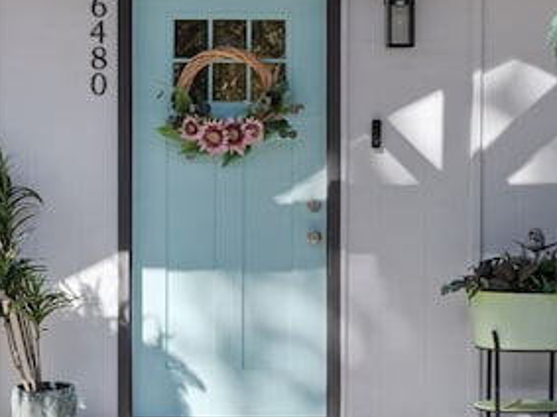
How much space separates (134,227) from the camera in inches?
227

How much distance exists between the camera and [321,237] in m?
5.79

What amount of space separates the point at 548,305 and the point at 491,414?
0.63m

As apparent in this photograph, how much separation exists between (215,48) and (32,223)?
1.10 m

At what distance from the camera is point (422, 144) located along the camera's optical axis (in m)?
5.77

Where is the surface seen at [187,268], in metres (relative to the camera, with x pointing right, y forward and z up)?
(-0.40, 5.80, -0.26)

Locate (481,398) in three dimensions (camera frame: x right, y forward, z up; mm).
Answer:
(883, 5821, -827)

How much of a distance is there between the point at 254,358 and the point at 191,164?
90 centimetres

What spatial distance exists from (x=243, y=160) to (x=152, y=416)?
1.19 metres

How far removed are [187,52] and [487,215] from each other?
1488 mm

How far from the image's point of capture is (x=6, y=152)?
18.8ft

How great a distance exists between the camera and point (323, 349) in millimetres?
5837

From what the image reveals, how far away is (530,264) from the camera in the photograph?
17.9ft

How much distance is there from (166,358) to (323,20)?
164cm

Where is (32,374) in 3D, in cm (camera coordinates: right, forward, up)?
(-102, 549, -69)

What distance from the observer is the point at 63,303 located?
567cm

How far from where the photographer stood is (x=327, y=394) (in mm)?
5803

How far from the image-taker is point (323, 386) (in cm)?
584
